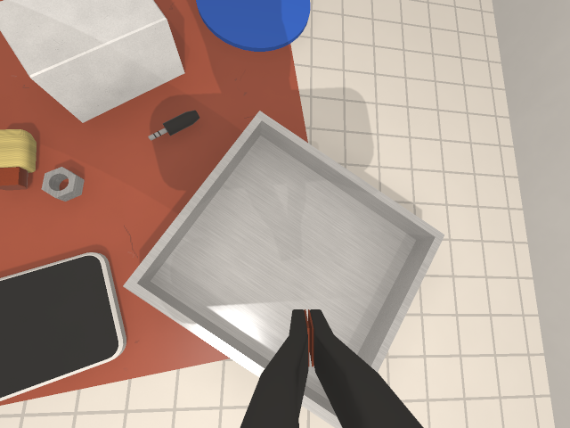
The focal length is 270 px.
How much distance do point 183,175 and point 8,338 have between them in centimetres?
14.4

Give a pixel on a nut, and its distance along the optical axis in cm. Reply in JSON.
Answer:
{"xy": [55, 182], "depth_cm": 18.7}

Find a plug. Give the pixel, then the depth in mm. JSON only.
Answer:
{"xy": [177, 124], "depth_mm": 201}

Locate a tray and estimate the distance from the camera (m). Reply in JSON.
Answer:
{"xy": [287, 256], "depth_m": 0.199}

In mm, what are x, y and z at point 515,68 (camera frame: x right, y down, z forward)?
(363, -230, 424)

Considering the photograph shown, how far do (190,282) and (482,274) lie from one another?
231 millimetres

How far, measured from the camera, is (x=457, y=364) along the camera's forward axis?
0.671 feet

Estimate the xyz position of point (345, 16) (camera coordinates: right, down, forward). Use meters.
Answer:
(0.056, -0.185, 0.252)

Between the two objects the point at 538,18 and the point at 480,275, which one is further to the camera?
the point at 538,18

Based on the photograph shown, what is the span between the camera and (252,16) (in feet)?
0.766

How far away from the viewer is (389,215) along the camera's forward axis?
205 millimetres

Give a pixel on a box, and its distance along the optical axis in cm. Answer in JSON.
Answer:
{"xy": [92, 49], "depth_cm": 16.0}

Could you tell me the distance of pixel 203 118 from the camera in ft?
0.703

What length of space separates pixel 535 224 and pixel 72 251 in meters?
0.539

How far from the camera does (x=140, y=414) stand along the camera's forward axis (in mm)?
172

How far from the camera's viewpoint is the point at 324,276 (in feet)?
0.656

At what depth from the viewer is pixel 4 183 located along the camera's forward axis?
6.90 inches

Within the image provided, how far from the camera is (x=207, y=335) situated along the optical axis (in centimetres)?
16.2

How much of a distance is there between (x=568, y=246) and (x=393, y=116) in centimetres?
31.0

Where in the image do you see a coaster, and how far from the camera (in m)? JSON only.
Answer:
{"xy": [256, 21], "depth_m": 0.233}

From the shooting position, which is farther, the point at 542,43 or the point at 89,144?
the point at 542,43
